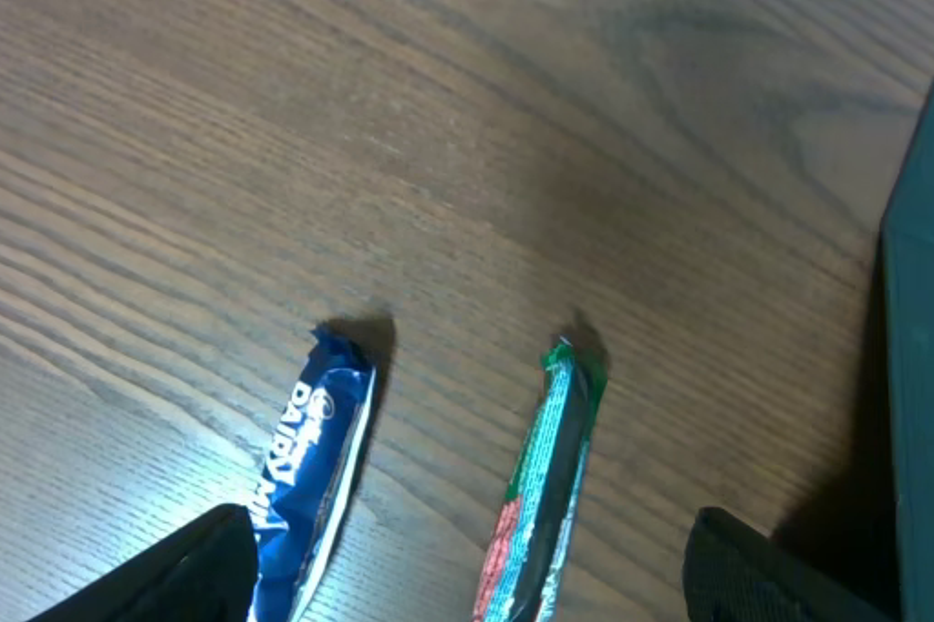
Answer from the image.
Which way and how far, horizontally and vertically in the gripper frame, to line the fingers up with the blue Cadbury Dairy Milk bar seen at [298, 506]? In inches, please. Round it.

To center the blue Cadbury Dairy Milk bar seen at [298, 506] on the tool axis, the gripper moves 3in to the left and 4in down.

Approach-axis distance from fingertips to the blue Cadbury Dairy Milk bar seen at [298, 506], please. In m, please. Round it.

That'd be 0.11m.

